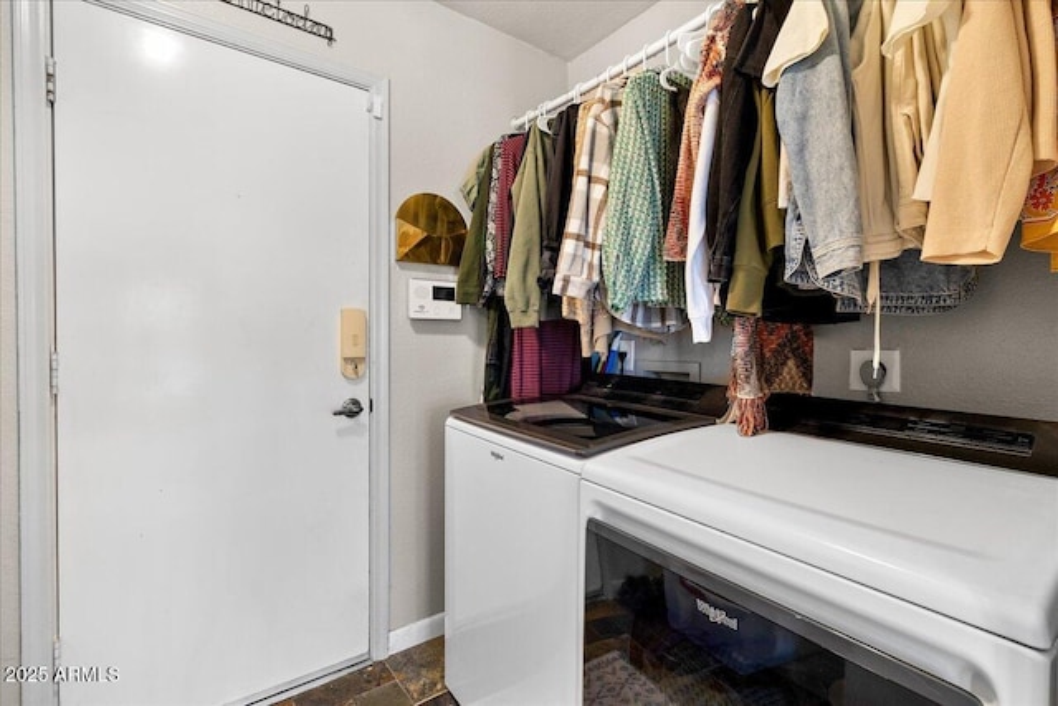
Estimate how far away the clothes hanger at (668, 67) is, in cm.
126.7
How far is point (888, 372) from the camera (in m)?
1.189
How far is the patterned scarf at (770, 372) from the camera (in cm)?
125.5
